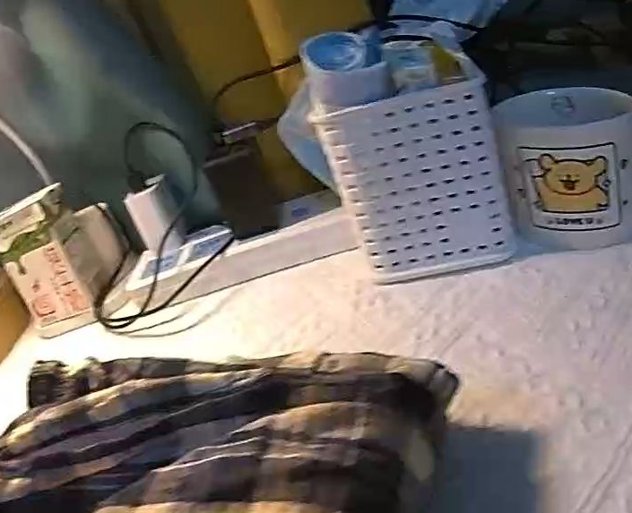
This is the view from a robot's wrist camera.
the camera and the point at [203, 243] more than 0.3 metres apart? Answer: Yep
